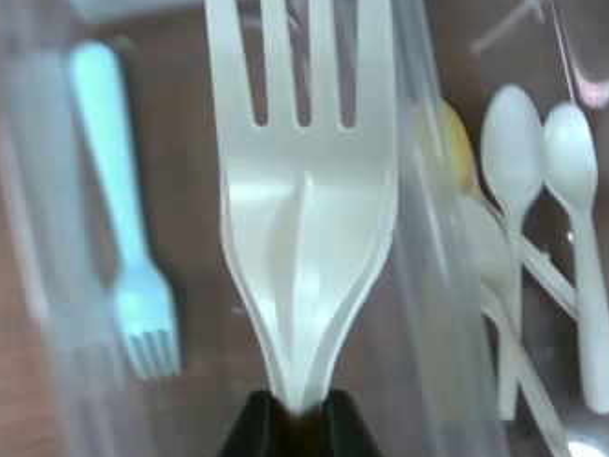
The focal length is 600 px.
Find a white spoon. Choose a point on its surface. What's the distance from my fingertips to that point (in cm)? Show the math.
Where the fingertips would meet: at (300, 420), depth ≈ 9.5 cm
White spoon: at (571, 169), depth ≈ 30.7 cm
Forward = object depth − fingertip depth = 30.7 − 9.5 = 21.2 cm
Right of the fingertips ≈ 13.8 cm
Down from the fingertips ≈ -5.4 cm
Total distance = √(forward² + right² + down²) = √(21.2² + 13.8² + (-5.4)²) = 25.9 cm
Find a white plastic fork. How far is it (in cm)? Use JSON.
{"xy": [294, 232], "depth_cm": 9.1}
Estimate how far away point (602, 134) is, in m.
0.32
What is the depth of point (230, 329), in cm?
28.8
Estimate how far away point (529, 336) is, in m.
0.31
